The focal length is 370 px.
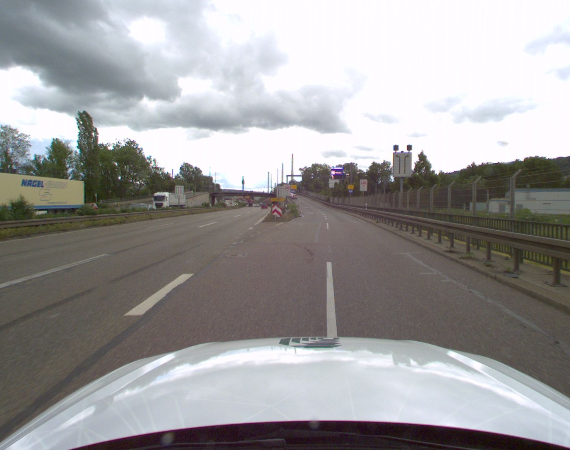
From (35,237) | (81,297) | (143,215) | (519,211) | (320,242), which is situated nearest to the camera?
(81,297)

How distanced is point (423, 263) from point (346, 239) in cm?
611

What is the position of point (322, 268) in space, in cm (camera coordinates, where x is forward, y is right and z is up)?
(833, 88, -96)

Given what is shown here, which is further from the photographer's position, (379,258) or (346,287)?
(379,258)

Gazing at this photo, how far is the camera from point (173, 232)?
67.0 ft

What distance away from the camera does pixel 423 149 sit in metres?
26.7

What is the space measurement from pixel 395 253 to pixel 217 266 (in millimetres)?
5129

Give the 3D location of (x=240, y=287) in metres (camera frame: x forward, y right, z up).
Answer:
(6.67, -0.76, -1.08)

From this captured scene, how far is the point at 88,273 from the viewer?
8.45m

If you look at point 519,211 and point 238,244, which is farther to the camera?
point 238,244

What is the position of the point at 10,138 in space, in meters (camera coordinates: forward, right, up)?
(56.25, -40.58, 12.89)

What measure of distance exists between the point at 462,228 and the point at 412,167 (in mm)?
15105

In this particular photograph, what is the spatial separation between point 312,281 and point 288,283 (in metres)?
0.46

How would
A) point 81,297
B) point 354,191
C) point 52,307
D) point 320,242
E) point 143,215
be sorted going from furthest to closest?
point 354,191, point 143,215, point 320,242, point 81,297, point 52,307

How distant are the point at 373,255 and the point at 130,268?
6.25 metres

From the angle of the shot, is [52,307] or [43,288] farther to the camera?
[43,288]

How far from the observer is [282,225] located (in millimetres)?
24491

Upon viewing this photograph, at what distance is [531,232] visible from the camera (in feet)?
26.5

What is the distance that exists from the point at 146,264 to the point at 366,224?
19.1m

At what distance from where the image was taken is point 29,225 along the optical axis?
19.6 meters

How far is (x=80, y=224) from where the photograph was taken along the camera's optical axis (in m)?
24.3

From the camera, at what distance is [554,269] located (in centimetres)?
746

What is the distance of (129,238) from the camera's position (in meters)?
16.9
